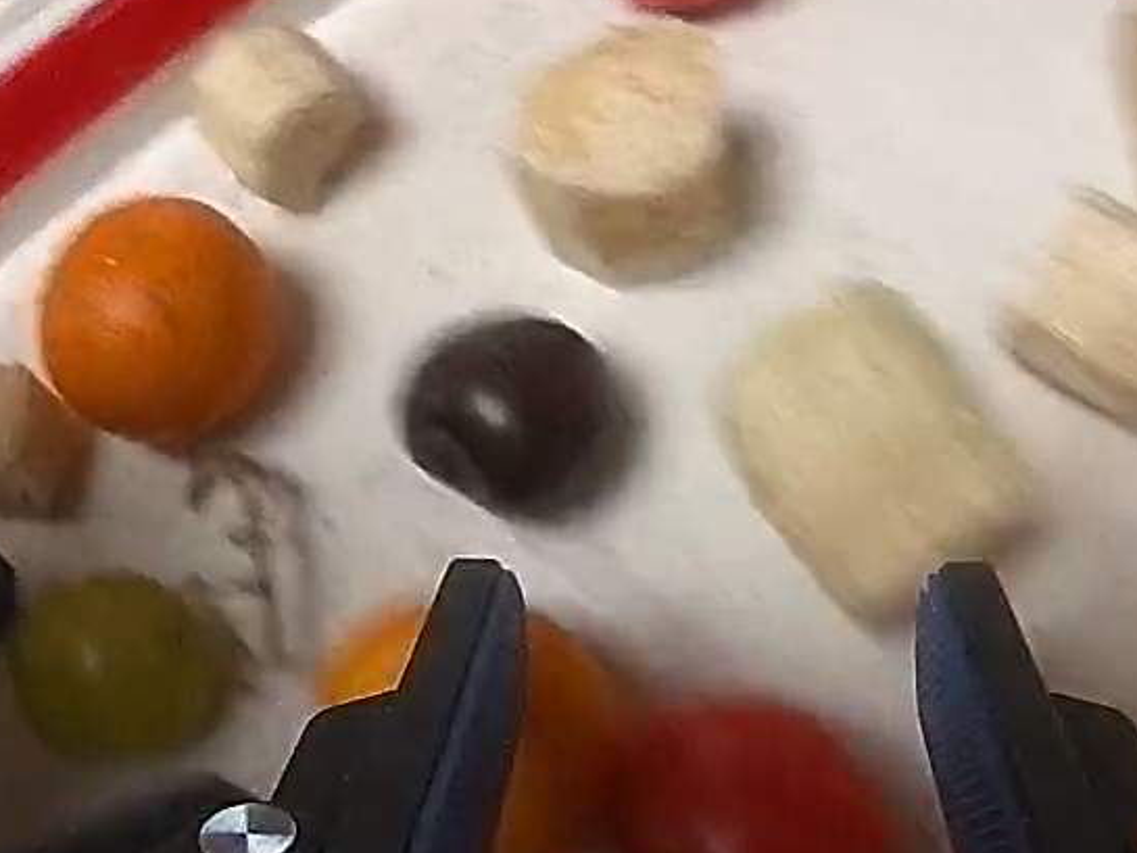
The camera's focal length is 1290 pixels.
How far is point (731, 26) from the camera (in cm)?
21.3
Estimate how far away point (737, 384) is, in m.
0.15
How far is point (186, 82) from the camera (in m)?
0.21
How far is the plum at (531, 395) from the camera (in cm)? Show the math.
Real size ≈ 2.5 cm
Opposite edges: (465, 499), (573, 331)
Apparent size = √((573 - 465)² + (499 - 331)²) = 200 px
Depth = focal length · real size / apparent size = 1290 · 2.5 / 200 = 16.1 cm
